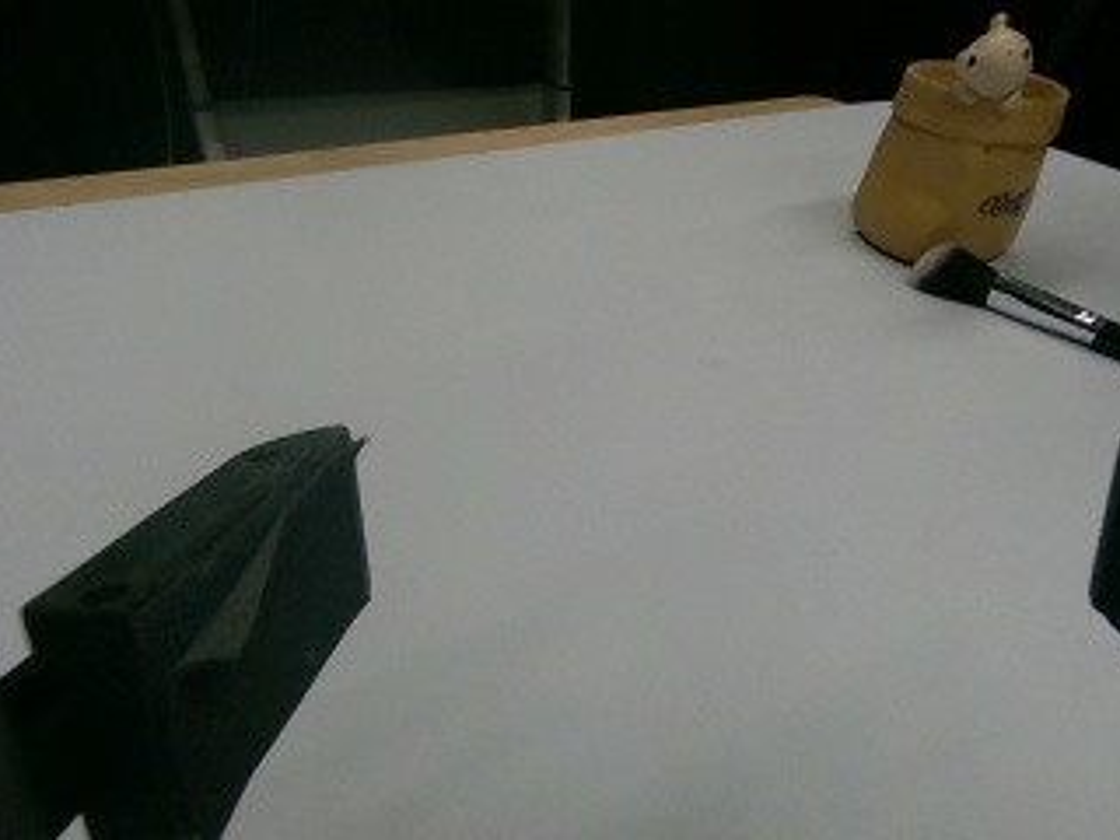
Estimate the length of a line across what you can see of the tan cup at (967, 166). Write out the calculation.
True size ~ 7.2 cm
Edges: (884, 133), (1030, 192)
Size in the image = sqrt((1030 - 884)**2 + (192 - 133)**2) = 157 px
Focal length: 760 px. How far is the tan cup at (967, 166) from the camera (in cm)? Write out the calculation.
Depth = focal length * true size / size in the image = 760 * 7.2 / 157 = 34.9 cm
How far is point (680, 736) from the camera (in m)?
0.16
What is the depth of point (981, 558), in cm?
21.2
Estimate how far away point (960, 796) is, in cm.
15.6
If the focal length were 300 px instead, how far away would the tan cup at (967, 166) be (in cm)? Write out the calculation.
Depth = focal length * true size / size in the image = 300 * 7.2 / 157 = 13.8 cm
